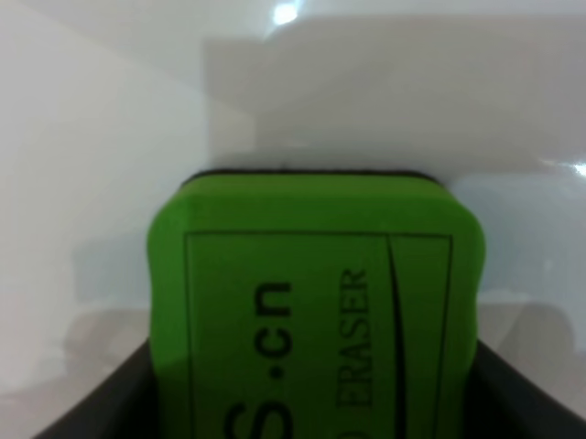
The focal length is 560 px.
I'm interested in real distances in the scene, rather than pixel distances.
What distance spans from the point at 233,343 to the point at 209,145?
0.040 metres

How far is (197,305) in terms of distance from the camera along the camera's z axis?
95 millimetres

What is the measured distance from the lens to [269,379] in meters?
0.097

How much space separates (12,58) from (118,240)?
41mm

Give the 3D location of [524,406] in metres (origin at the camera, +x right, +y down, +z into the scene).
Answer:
(0.035, 0.029, 0.087)

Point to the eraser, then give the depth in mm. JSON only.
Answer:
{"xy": [316, 303], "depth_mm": 95}

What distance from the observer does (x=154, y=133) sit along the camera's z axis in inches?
4.41

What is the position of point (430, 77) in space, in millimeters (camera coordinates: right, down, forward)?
(26, -28, 108)

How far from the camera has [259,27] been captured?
105 millimetres

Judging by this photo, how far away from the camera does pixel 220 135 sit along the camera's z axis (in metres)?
0.112

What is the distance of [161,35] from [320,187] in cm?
4.3

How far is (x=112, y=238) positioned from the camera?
0.120 metres

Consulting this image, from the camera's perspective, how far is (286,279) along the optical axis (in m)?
0.094

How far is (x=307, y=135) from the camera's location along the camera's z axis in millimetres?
111

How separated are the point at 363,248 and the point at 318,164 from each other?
1.09 inches

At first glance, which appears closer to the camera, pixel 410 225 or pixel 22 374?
pixel 410 225
